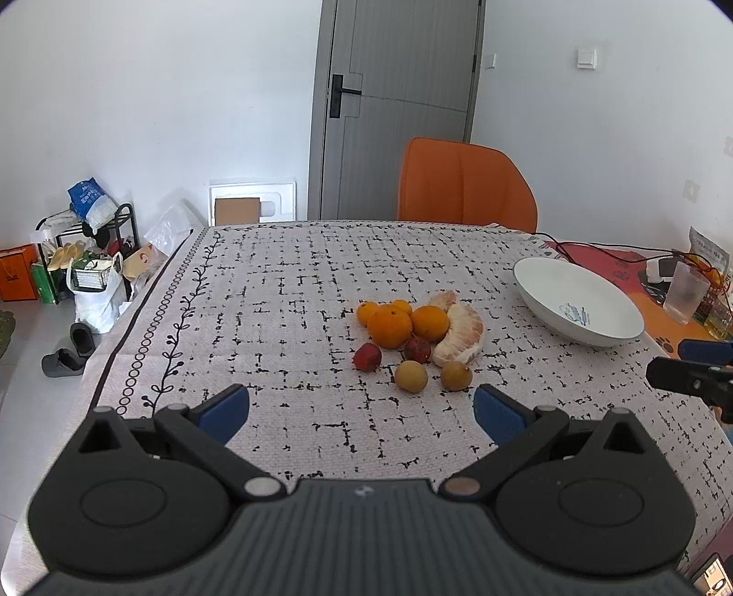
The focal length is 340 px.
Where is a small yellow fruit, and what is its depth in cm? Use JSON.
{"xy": [411, 375], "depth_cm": 27.1}
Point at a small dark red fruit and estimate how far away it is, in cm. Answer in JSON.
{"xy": [367, 359], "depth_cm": 28.7}
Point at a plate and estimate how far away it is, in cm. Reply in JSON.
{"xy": [573, 300], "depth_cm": 43.1}
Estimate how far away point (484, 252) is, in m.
0.548
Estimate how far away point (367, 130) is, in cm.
159.6
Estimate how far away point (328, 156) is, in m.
1.629
